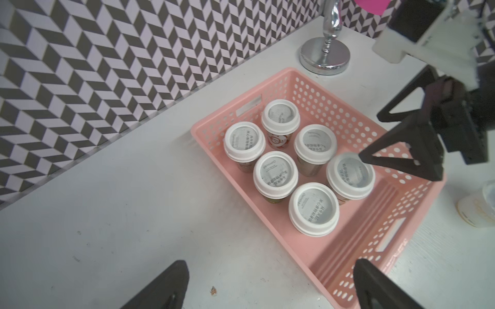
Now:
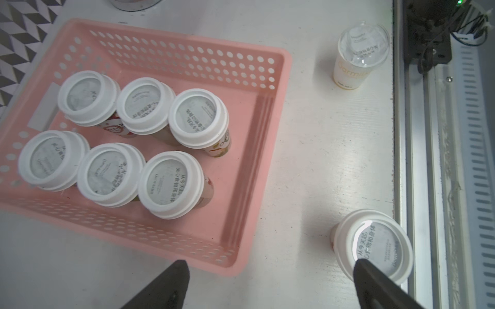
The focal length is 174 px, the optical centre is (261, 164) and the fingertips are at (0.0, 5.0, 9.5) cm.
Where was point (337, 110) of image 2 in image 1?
[452, 235]
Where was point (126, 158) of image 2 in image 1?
[292, 170]
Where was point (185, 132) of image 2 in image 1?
[340, 179]
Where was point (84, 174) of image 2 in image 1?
[261, 163]
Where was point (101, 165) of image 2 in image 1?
[270, 163]
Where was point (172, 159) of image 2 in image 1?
[324, 193]
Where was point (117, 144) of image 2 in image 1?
[290, 157]
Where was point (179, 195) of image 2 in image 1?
[316, 220]
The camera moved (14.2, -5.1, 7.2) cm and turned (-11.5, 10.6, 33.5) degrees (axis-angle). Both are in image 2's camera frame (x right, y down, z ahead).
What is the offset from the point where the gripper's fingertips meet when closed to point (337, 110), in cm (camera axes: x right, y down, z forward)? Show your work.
Same point in image 1: (452, 235)
Lens distortion: small
Without the rotation = (452, 235) rotated by (11.5, -10.6, -33.5) degrees = (390, 103)
Disparity in x = 390 - 337 = 53 px
Pixels from centre = 390 - 261 = 129 px
Depth = (focal length * move right - pixels from centre * move ahead) / disparity = (174 * 14.2 - 129 * 7.2) / 53 = (2470.8 - 928.8) / 53 = 1542 / 53 = 29.1 cm
Right of the camera ~ 12.7 cm
Down from the camera ~ -8.6 cm
Offset = (right, down, depth) - fingertips = (12.7, -8.6, 29.1) - (0.0, 5.0, 9.5) = (12.7, -13.6, 19.6) cm
Between the fingers? no
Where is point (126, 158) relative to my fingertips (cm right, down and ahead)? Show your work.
Same point in image 1: (292, 170)
Lens distortion: small
Without the rotation = (292, 170) rotated by (11.5, -10.6, -33.5) degrees = (250, 128)
Disparity in x = 250 - 126 = 124 px
Pixels from centre = 250 - 261 = -11 px
Depth = (focal length * move right - pixels from centre * move ahead) / disparity = (174 * 14.2 - (-11) * 7.2) / 124 = (2470.8 - (-79.2)) / 124 = 2550 / 124 = 20.6 cm
Right of the camera ~ -16.2 cm
Down from the camera ~ -0.7 cm
Offset = (right, down, depth) - fingertips = (-16.2, -0.7, 20.6) - (0.0, 5.0, 9.5) = (-16.2, -5.7, 11.1) cm
Between the fingers? no
